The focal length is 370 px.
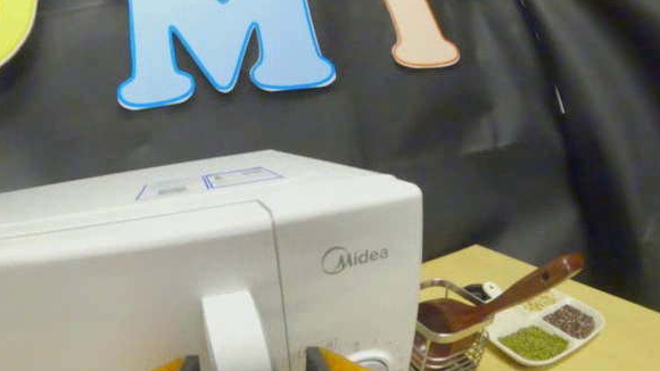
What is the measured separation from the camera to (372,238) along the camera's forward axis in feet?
0.554

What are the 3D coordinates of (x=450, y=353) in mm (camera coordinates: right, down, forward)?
(123, 174, 299)

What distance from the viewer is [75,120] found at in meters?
0.423

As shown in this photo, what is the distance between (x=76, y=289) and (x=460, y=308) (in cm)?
32.1

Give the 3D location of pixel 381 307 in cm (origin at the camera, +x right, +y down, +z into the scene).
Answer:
(3.0, 7.1, 18.0)

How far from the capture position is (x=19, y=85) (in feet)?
1.223

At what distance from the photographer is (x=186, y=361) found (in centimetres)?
12.6

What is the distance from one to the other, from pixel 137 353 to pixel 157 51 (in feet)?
1.655

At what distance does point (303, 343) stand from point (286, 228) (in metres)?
0.070

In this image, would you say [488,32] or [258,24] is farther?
[488,32]

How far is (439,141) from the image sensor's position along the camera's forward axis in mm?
697

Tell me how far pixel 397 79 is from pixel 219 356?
0.650 meters

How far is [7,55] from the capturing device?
351 mm

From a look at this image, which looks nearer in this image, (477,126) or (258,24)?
(258,24)

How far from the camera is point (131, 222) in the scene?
0.463 feet

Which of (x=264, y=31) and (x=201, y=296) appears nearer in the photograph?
(x=201, y=296)

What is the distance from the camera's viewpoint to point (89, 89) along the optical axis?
430mm

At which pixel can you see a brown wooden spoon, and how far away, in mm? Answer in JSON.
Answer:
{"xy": [516, 293], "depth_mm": 269}
